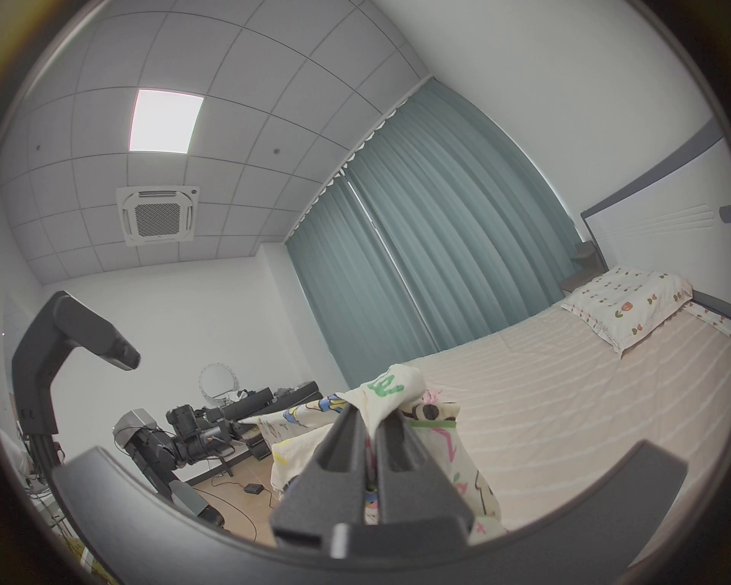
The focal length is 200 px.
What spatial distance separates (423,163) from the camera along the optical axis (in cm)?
172.7

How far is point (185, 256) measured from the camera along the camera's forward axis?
2.290 metres

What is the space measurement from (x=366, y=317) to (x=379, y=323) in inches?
8.28

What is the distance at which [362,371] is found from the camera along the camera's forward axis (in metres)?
2.707

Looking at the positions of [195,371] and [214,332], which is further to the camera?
[214,332]

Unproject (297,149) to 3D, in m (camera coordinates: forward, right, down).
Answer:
(1.816, -0.751, -1.588)

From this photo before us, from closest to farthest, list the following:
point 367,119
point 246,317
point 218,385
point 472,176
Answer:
point 472,176
point 367,119
point 218,385
point 246,317

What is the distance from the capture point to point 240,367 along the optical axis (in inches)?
92.86

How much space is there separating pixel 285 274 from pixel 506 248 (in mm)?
3036

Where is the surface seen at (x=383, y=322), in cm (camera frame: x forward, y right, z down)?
(234.7, 22.7, 34.9)

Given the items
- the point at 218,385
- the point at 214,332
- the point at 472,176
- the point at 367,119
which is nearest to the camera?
the point at 472,176

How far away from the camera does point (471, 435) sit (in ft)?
1.631

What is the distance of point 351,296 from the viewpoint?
259.5 centimetres

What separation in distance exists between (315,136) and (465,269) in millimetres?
2085

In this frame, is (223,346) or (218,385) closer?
(218,385)

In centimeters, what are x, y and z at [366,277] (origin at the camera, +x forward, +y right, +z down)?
(240.3, 1.2, -18.3)

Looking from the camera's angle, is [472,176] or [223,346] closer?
[472,176]

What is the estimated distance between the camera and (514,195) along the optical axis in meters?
1.316

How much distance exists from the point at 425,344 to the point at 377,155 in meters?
2.225

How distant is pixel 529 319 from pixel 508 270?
50.9 cm

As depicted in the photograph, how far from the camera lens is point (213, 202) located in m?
1.838

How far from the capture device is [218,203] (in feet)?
6.262

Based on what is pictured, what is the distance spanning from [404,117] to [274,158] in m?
1.513
